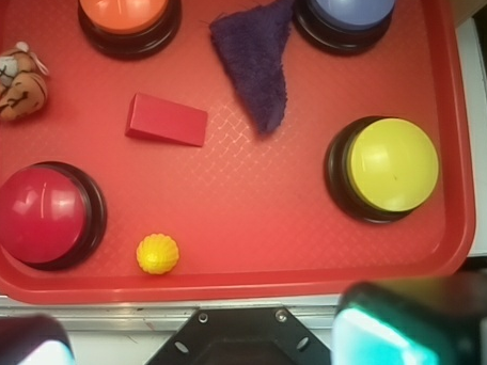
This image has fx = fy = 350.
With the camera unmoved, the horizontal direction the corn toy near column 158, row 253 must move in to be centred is right.
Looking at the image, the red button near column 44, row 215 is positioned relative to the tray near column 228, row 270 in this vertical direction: up.
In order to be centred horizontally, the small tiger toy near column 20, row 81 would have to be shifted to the right.
